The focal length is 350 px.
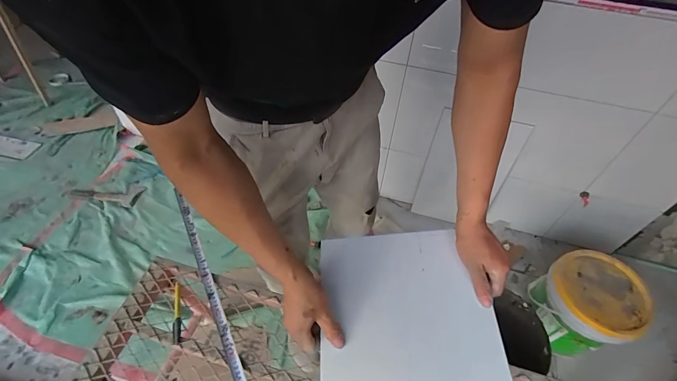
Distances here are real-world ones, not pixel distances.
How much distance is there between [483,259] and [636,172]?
1.107 m

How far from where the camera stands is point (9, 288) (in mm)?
1388

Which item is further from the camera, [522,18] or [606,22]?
[606,22]

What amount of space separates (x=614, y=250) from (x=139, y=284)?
194.6cm

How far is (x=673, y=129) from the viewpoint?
1137 millimetres

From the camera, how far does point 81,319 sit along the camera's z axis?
4.359ft

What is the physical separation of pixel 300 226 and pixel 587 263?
1039 mm

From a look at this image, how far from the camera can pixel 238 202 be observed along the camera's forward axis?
491 millimetres

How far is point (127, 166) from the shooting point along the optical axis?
1.874 metres

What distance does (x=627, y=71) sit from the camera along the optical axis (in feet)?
3.863

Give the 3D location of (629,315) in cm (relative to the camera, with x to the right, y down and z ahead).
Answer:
(93.2, 40.1, 110.4)

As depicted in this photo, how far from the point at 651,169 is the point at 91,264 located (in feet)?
7.357

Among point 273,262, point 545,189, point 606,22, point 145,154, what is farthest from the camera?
point 145,154

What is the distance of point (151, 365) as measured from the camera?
68.1 centimetres

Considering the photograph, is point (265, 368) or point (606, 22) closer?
point (265, 368)

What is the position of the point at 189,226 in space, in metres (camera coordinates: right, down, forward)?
(-0.385, 0.094, 0.890)

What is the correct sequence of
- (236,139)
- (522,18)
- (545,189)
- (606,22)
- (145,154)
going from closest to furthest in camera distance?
(522,18), (236,139), (606,22), (545,189), (145,154)

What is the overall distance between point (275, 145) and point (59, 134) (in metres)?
2.107

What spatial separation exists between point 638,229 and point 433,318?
137.0 cm

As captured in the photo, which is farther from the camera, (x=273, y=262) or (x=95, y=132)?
(x=95, y=132)

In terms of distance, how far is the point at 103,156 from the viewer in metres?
1.927

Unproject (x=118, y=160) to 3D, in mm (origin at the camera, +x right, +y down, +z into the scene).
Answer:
(-1220, -165, 1916)

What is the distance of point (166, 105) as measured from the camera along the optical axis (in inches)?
13.06
